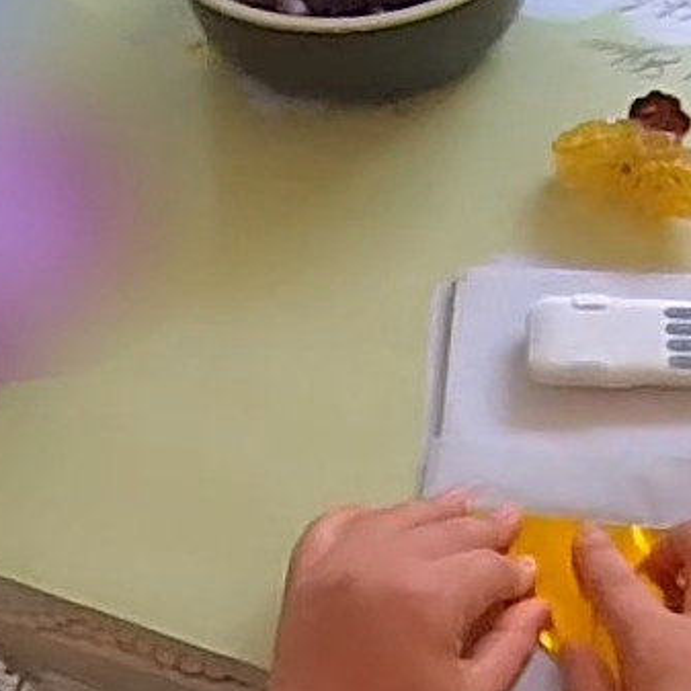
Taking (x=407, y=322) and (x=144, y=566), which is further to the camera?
(x=407, y=322)

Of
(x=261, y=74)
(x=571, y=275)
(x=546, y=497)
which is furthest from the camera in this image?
(x=261, y=74)

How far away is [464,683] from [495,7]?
413 mm

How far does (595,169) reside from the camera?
23.30 inches

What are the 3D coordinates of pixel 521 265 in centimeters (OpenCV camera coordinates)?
(8.6, -3.9, 56.6)

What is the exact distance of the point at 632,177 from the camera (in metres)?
0.584

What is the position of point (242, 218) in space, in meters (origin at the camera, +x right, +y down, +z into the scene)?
(-0.051, -0.064, 0.597)

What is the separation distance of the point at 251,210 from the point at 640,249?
0.653 feet

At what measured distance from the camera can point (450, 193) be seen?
0.642m

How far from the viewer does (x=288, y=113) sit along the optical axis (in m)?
0.667

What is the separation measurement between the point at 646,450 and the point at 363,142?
24.9 centimetres

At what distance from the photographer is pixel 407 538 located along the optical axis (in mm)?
443

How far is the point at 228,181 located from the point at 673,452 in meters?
0.261

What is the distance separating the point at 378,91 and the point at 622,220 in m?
0.176

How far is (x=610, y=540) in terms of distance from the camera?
1.573ft

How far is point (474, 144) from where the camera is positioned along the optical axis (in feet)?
2.163

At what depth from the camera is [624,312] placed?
541 mm

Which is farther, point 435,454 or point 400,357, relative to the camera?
point 400,357

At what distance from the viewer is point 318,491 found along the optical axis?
557mm

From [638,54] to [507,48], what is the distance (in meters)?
0.076

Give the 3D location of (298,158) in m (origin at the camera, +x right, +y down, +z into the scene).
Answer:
(-0.025, -0.101, 0.635)

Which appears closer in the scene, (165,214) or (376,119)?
(165,214)

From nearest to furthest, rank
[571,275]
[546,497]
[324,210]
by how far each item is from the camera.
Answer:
[546,497], [571,275], [324,210]
